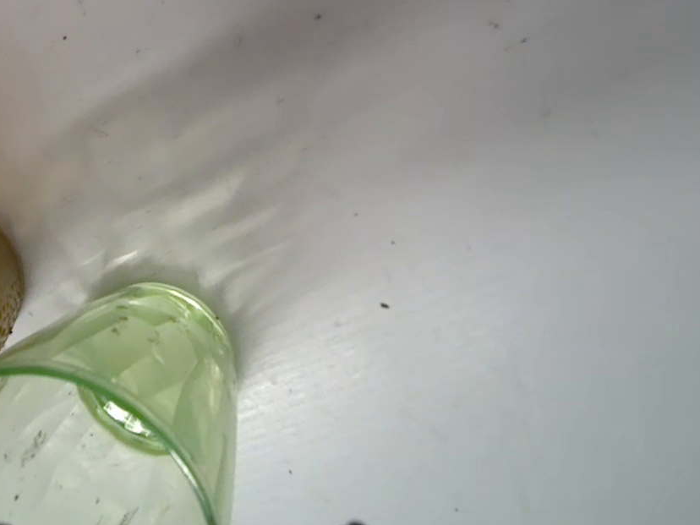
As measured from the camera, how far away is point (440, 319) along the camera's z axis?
182mm

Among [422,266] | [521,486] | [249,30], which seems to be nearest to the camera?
[249,30]

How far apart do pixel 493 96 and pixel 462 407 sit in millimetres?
85

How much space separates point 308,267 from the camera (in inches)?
6.94

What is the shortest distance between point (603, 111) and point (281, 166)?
0.081m

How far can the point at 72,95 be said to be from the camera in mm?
158

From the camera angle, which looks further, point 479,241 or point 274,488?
point 274,488

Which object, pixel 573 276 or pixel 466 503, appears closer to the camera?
pixel 573 276

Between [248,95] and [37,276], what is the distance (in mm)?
91

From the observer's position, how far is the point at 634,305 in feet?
0.596

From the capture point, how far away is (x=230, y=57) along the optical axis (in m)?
0.158

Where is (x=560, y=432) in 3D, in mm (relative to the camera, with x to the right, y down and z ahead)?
(56, 45, 192)

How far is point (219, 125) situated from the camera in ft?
0.536

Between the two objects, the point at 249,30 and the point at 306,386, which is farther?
the point at 306,386

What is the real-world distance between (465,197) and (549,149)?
23 millimetres

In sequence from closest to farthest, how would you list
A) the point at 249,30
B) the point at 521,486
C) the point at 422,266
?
1. the point at 249,30
2. the point at 422,266
3. the point at 521,486

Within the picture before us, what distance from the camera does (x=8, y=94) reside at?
156 millimetres

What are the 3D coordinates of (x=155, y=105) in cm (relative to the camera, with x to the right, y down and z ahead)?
(-5.8, -4.4, 16.0)

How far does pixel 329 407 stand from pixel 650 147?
0.353 ft

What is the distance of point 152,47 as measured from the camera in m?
0.156

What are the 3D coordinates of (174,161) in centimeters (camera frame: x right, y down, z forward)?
(-5.3, -2.9, 16.5)

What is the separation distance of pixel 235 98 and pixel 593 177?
95 mm

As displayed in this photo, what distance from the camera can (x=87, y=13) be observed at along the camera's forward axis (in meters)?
0.152
